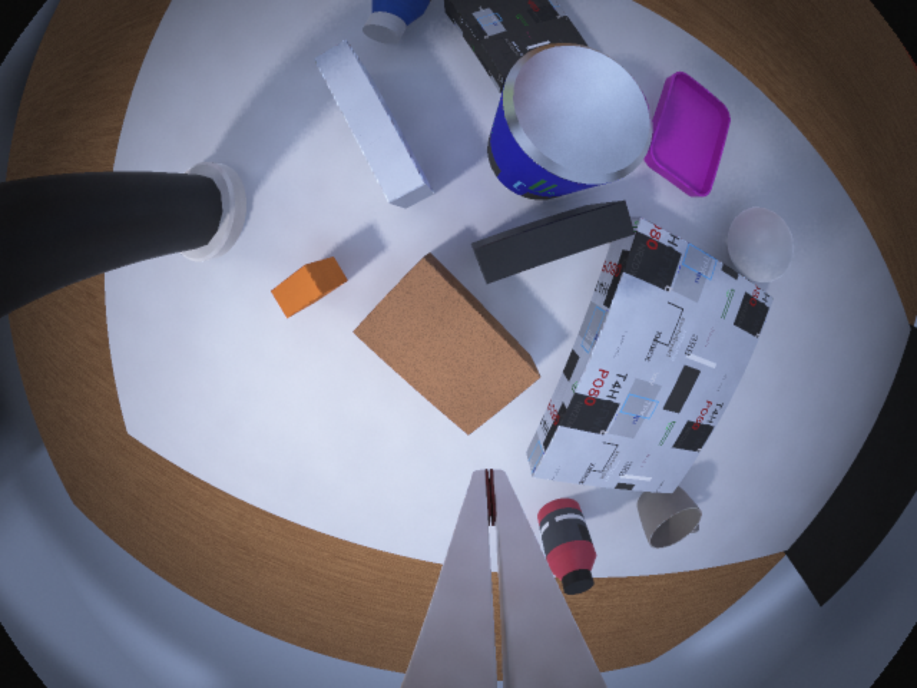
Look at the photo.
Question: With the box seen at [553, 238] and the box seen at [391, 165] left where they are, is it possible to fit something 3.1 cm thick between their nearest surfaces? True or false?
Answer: True

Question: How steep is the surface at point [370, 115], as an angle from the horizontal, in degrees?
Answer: 0

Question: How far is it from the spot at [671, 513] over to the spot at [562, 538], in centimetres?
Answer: 12.5

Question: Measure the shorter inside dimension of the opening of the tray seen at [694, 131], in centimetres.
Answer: 6.5

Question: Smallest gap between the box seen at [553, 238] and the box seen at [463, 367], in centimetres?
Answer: 1.8

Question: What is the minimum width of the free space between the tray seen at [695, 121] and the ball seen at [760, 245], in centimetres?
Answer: 3.3

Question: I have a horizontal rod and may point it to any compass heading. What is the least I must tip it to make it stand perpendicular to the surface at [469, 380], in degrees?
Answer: 90

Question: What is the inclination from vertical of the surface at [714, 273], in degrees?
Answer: 90

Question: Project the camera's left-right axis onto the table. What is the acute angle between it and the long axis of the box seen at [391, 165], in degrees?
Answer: 64

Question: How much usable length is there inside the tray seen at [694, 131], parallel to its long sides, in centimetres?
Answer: 10.0

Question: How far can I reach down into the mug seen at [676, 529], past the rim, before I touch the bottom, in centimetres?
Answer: 5.3

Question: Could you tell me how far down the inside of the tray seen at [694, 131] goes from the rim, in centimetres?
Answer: 1.1

